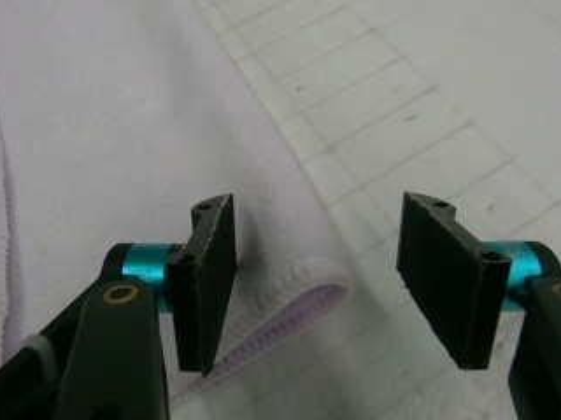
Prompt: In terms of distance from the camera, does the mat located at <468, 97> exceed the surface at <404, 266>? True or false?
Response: true

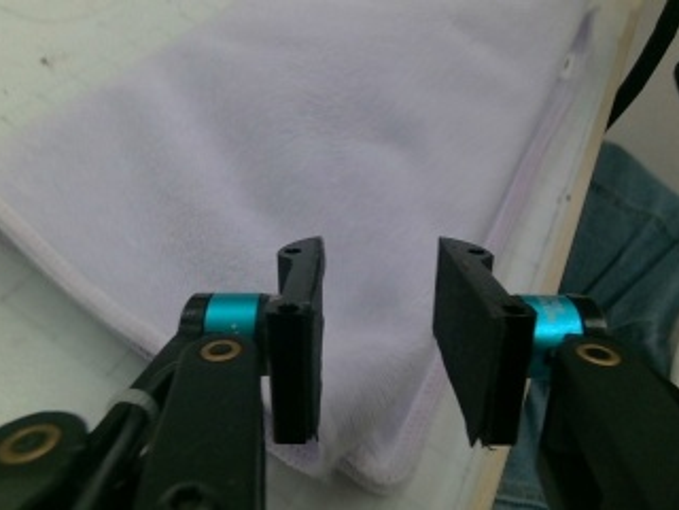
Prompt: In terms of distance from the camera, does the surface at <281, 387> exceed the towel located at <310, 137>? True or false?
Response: false

